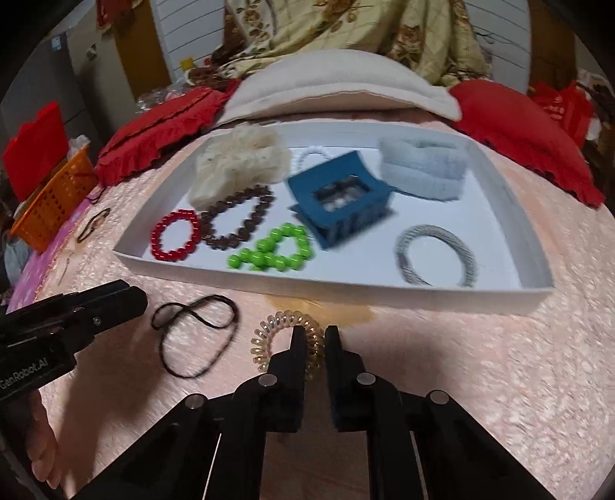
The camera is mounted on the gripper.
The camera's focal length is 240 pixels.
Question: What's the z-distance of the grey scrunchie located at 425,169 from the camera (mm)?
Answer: Roughly 162 mm.

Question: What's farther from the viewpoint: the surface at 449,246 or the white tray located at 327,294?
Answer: The surface at 449,246.

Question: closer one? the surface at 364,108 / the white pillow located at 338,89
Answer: The white pillow located at 338,89.

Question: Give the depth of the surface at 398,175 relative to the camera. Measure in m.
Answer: Roughly 0.177 m.

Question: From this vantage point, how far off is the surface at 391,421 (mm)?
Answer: Roughly 57 mm.

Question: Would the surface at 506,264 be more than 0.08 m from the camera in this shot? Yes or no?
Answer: Yes.

